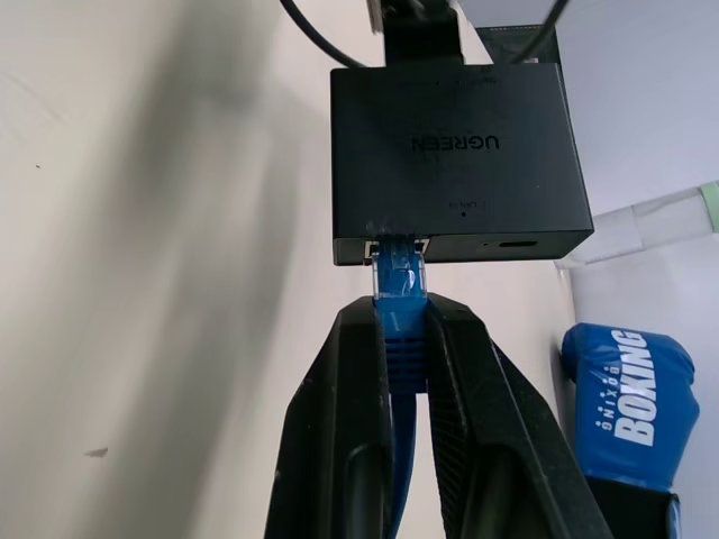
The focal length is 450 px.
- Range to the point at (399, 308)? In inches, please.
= 3.8
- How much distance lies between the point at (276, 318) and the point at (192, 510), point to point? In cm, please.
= 7.8
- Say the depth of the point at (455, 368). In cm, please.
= 6.9
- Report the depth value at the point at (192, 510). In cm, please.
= 13.6
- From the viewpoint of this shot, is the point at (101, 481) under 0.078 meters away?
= No
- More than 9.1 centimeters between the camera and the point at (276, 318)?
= Yes
